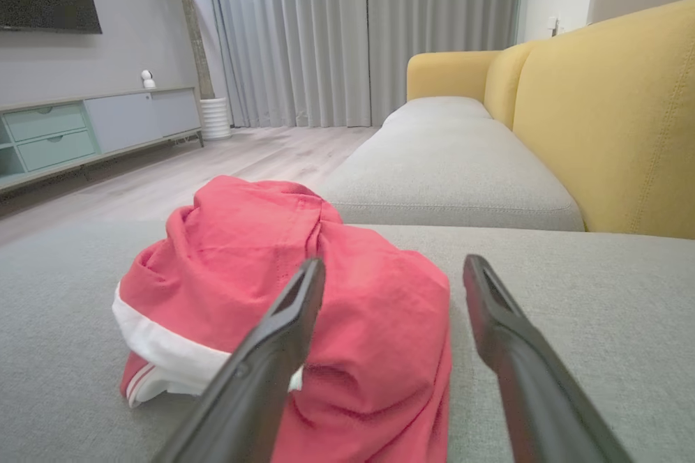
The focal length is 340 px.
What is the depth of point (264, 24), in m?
3.591
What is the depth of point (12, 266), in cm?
40.2
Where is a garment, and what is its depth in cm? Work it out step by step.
Location: (255, 254)
Endpoints: (113, 312), (449, 329)
Apparent size = √((449 − 113)² + (329 − 312)²) = 336 px
True size ≈ 20.4 cm
Distance = focal length × true size ÷ apparent size = 340 × 20.4 ÷ 336 = 20.6 cm
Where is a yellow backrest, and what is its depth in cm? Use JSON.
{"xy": [675, 100], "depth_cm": 48.0}
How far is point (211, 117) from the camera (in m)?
3.271
